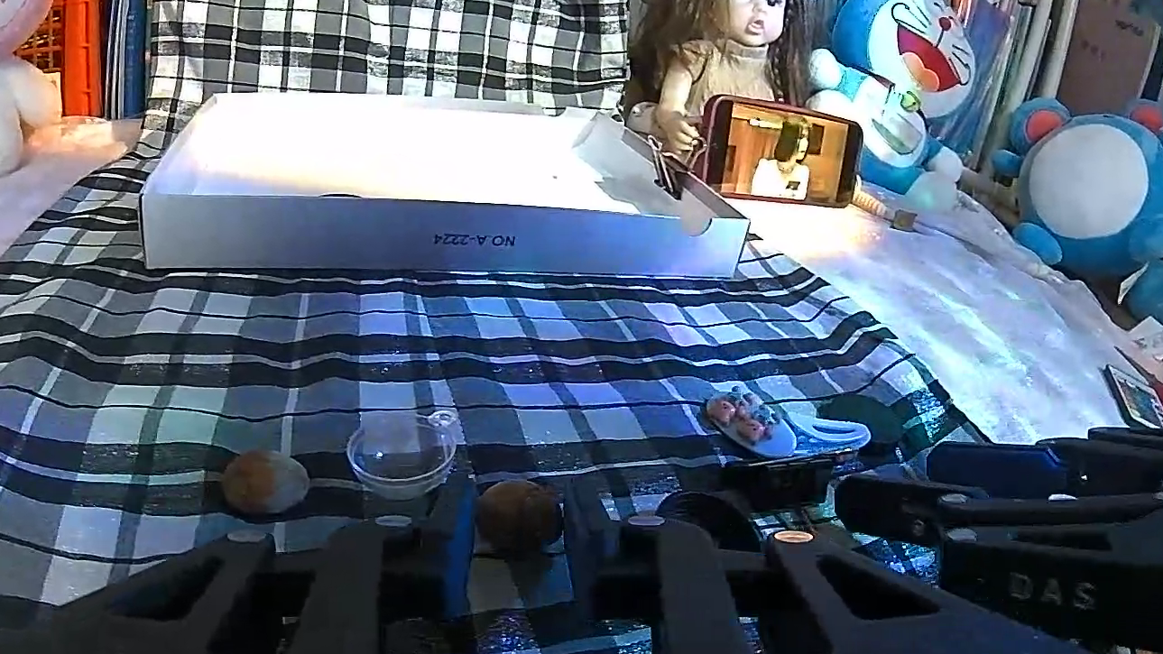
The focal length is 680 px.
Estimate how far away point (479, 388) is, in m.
0.228
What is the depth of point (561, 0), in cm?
52.7
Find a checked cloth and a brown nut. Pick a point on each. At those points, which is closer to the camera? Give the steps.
Checked cloth: at (258, 356), depth ≈ 22.7 cm
Brown nut: at (518, 517), depth ≈ 16.7 cm
Compare the depths: 16.7 < 22.7
Answer: brown nut
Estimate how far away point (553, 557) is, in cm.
17.0
